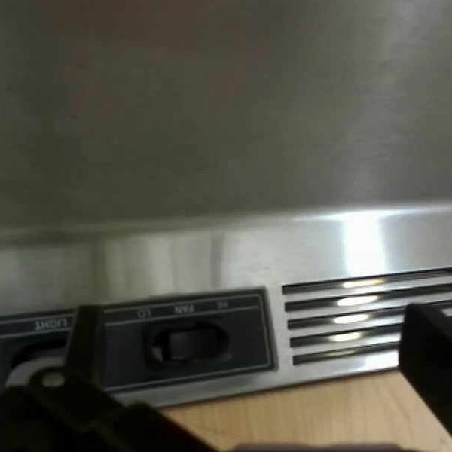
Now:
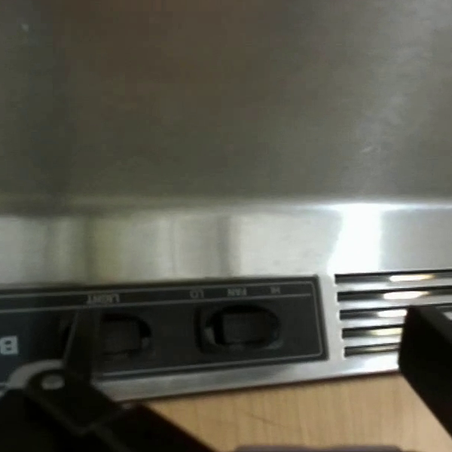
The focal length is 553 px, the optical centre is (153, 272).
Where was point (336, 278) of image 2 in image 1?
[283, 289]
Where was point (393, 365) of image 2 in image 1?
[345, 371]
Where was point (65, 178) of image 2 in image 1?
[5, 211]
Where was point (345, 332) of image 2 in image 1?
[293, 341]
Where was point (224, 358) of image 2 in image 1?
[172, 374]
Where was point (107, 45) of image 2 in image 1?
[17, 99]
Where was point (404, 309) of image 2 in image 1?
[354, 315]
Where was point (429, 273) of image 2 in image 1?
[379, 278]
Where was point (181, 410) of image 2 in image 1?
hidden
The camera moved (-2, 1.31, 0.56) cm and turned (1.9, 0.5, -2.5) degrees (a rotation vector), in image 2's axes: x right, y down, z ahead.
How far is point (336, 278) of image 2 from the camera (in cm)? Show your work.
Match in image 1: (283, 289)
Lens distortion: small
Corrected for the turn = (283, 289) rotated by (-1.9, -0.5, 2.5) degrees = (277, 313)
Disparity in x = 277 - 336 = -59 px
Pixels from centre = 277 - 153 = 124 px
Depth = (focal length * move right - pixels from centre * move ahead) / disparity = (553 * (-2) - 124 * 0.56) / (-59) = (-1106 - 69.44) / (-59) = -1175.44 / (-59) = 19.9 cm
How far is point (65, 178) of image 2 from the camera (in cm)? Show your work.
Match in image 1: (5, 211)
Lens distortion: small
Corrected for the turn = (5, 211) rotated by (-1.9, -0.5, 2.5) degrees = (3, 223)
Disparity in x = 3 - 65 = -62 px
Pixels from centre = 3 - 153 = -150 px
Depth = (focal length * move right - pixels from centre * move ahead) / disparity = (553 * (-2) - (-150) * 0.56) / (-62) = (-1106 - (-84)) / (-62) = -1022 / (-62) = 16.5 cm
